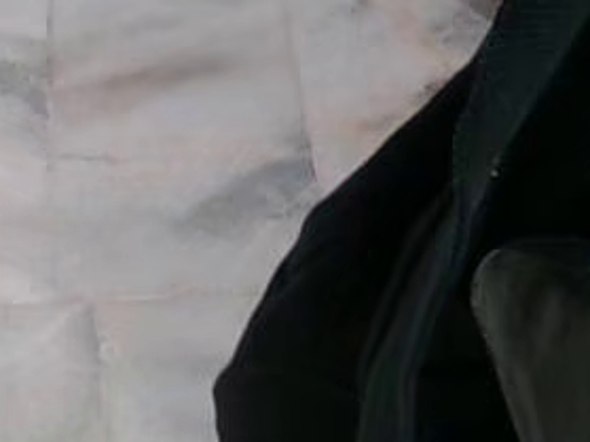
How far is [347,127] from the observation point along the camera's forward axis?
1.116m

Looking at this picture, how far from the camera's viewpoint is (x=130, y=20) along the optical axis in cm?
110.6

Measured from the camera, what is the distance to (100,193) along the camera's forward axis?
0.951 metres

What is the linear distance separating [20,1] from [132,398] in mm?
560

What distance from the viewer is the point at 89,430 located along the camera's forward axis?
81.8 centimetres

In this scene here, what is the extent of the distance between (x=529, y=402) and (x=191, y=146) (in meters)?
0.946

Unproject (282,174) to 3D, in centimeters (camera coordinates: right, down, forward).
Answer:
(-1.6, -5.7, 103.8)

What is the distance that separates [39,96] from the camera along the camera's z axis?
3.291 feet

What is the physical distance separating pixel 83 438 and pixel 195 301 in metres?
0.191

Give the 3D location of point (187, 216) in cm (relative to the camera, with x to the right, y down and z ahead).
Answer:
(-12.2, -0.5, 96.3)

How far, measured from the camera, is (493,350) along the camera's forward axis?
99mm

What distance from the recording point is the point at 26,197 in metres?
0.923

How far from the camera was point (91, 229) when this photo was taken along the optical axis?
3.027 ft

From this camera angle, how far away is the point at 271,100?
1.097 meters

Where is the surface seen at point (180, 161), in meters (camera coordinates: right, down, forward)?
(-0.135, -0.071, 1.002)

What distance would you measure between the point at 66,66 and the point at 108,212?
222mm

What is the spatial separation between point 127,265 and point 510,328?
2.765 feet

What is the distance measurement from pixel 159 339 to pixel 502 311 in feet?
2.673
